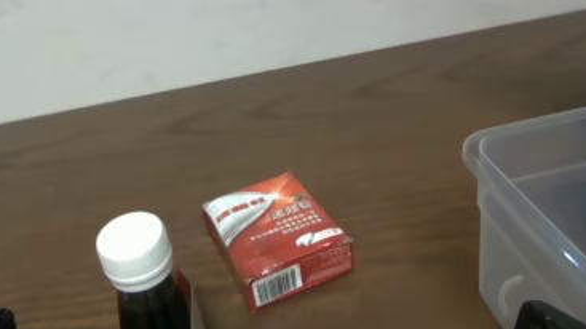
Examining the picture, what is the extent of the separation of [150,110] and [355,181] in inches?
10.50

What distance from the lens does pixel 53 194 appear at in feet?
1.479

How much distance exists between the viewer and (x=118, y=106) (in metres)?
0.586

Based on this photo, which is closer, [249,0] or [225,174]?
[225,174]

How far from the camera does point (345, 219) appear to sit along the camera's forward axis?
0.381m

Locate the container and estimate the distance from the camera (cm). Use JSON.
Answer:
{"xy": [538, 235], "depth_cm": 21.9}

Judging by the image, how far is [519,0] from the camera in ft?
2.060

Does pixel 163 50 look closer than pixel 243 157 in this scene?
No

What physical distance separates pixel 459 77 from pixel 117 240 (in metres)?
0.430

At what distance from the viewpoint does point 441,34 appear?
2.074 ft

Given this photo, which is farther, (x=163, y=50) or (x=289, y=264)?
(x=163, y=50)

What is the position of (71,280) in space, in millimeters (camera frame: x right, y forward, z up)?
(-157, 356, -82)

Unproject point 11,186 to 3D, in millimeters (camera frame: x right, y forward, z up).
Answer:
(-265, 468, -20)

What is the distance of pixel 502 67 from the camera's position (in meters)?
0.553

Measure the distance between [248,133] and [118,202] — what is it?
139 mm

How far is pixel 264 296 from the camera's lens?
12.40 inches

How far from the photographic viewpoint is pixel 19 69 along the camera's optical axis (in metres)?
0.558

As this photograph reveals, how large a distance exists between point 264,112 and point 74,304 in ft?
0.889
